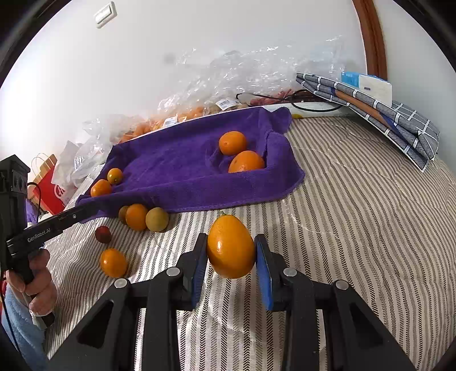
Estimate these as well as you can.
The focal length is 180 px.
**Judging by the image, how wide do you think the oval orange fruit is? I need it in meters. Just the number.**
0.029

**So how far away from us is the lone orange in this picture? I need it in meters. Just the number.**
0.138

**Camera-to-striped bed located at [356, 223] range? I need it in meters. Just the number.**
0.132

